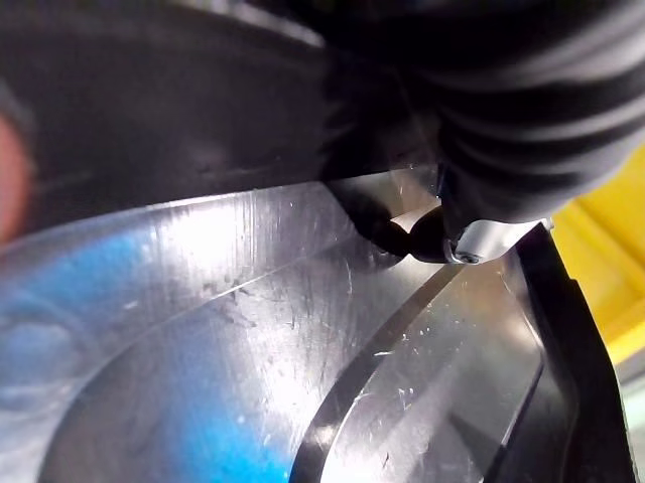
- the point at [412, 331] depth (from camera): 4 in.
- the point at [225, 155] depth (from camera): 3 in.
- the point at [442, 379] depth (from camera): 5 in.
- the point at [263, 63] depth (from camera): 3 in.
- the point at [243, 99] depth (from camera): 3 in.
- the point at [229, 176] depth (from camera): 3 in.
